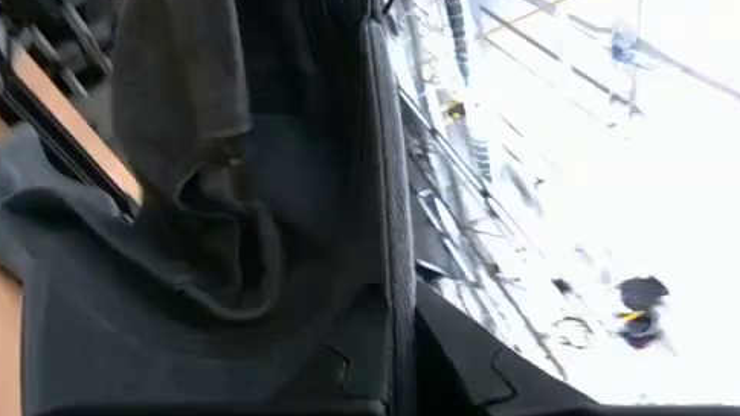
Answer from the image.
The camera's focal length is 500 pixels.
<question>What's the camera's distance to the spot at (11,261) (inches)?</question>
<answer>It's roughly 18.4 inches from the lens.</answer>
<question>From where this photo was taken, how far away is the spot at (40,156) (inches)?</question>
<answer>Around 23.4 inches.</answer>
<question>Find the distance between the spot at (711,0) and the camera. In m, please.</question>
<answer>The depth is 2.321 meters.</answer>
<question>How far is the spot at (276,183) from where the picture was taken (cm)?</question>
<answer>Roughly 14.7 centimeters from the viewpoint.</answer>
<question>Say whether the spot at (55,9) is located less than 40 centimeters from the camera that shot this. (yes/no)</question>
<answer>no</answer>
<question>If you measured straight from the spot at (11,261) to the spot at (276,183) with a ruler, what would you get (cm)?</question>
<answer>Roughly 46.4 centimeters in a straight line.</answer>
